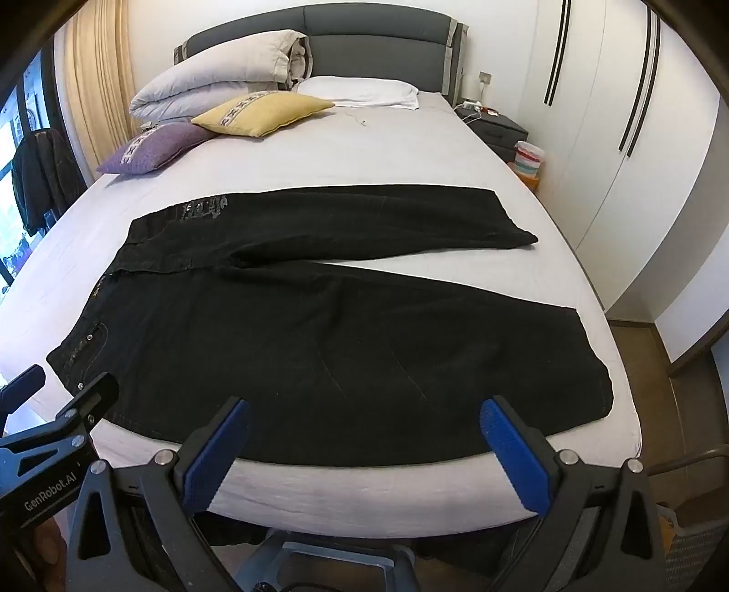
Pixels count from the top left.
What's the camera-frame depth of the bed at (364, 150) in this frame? Roughly 72.4 cm from the viewpoint.
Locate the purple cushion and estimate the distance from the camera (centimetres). (154, 148), 64.9 cm
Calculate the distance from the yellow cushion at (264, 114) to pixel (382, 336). About 99.0 cm.
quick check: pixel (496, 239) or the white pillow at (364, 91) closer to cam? It looks like pixel (496, 239) is nearer.
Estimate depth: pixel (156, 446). Maybe 23.9 cm.
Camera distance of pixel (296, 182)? Close to 58.6 cm.
